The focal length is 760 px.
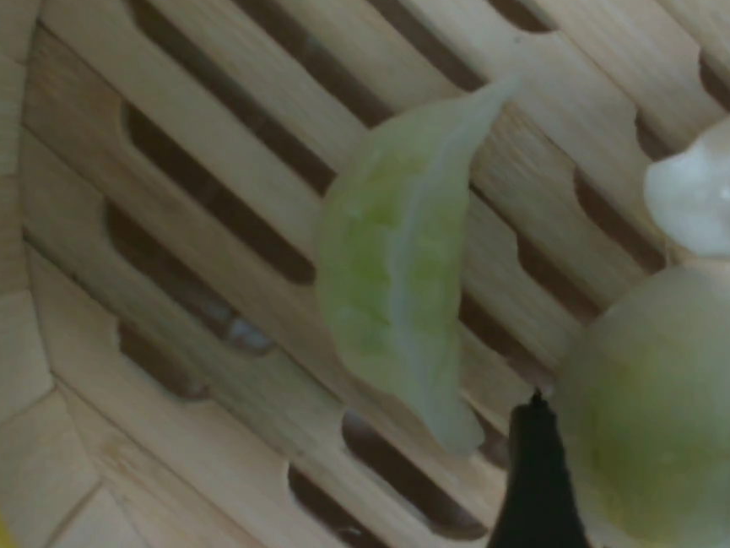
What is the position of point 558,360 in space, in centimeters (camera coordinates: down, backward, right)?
(1.5, -13.3, 3.4)

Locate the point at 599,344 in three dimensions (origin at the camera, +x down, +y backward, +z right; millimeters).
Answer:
(11, -122, 38)

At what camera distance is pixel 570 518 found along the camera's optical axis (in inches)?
3.26

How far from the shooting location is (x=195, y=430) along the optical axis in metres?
0.138

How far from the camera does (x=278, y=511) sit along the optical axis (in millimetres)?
140

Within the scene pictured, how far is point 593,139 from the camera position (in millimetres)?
127

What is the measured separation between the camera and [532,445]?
9.7 centimetres

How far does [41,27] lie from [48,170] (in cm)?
2.3

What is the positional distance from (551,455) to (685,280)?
4.3 cm

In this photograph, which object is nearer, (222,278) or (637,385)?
(637,385)

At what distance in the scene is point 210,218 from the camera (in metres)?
0.133

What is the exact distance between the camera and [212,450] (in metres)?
0.138

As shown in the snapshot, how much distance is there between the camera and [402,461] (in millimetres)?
140

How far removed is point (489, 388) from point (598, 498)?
2.7 cm

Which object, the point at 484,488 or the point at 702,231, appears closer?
the point at 702,231

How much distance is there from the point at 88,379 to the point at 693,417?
9.9cm

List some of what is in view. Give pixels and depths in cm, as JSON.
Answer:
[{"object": "pale green dumpling", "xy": [661, 409], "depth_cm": 11.0}]

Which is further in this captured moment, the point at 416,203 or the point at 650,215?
the point at 650,215
